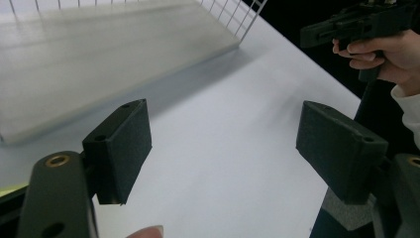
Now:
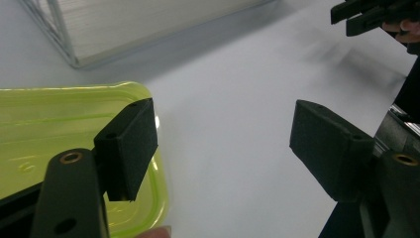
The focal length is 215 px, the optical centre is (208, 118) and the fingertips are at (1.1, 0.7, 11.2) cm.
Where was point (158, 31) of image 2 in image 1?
[109, 94]
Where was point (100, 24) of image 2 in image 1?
[38, 91]
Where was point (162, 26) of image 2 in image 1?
[114, 88]
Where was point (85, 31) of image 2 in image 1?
[18, 102]
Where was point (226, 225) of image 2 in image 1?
out of view
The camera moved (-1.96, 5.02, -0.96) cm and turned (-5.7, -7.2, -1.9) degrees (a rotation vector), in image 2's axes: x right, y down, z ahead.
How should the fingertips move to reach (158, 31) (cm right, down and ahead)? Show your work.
Match in image 1: (109, 94)
Lens distortion: small
With the camera's turn undone = (109, 94) rotated by (5.7, 7.2, 1.9) degrees = (140, 71)
Disparity in y = 71 - 31 = 40 px
Pixels from centre = 71 - 118 = -47 px
Depth = (focal length * move down - pixels from centre * move ahead) / disparity = (215 * 5.02 - (-47) * (-0.96)) / 40 = (1079.3 - 45.12) / 40 = 1034.18 / 40 = 25.9 cm
Right of the camera = (x - centre x) * depth / focal length = (158 - 208) * 25.9 / 215 = -6.0 cm
Down from the camera = (y - centre y) * depth / focal length = (31 - 118) * 25.9 / 215 = -10.5 cm
Offset = (right, down, depth) - fingertips = (-6.0, -10.5, 25.9) - (1.1, 0.7, 11.2) = (-7.1, -11.2, 14.7) cm
Between the fingers? no
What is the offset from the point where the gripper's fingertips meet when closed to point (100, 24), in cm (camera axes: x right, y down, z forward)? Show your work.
Match in image 1: (38, 91)
Lens distortion: small
With the camera's turn undone = (38, 91) rotated by (5.7, 7.2, 1.9) degrees = (77, 67)
Disparity in y = 67 - 24 = 43 px
Pixels from centre = 67 - 118 = -51 px
Depth = (focal length * move down - pixels from centre * move ahead) / disparity = (215 * 5.02 - (-51) * (-0.96)) / 43 = (1079.3 - 48.96) / 43 = 1030.34 / 43 = 24.0 cm
Right of the camera ~ -12.2 cm
Down from the camera ~ -10.6 cm
Offset = (right, down, depth) - fingertips = (-12.2, -10.6, 24.0) - (1.1, 0.7, 11.2) = (-13.3, -11.3, 12.8) cm
Between the fingers? no
